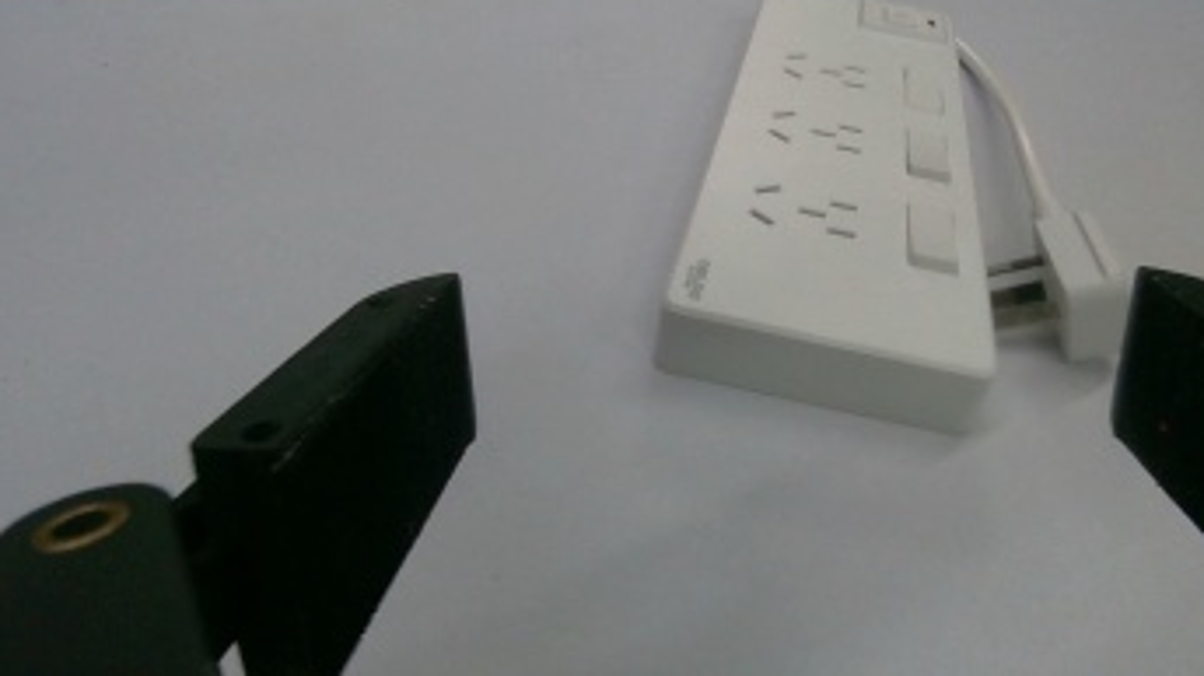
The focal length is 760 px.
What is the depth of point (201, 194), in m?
0.238
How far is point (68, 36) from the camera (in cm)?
29.5
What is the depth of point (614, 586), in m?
0.163
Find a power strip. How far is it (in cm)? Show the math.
Location: (838, 218)
Opposite edges: (707, 175), (981, 230)
Span in the image = sqrt((981 - 707)^2 + (230 - 175)^2) = 279 px
Actual span: about 8.4 cm
Distance = focal length * actual span / span in the image = 760 * 8.4 / 279 = 22.9 cm
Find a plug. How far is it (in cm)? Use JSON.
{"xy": [1083, 281], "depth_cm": 20.5}
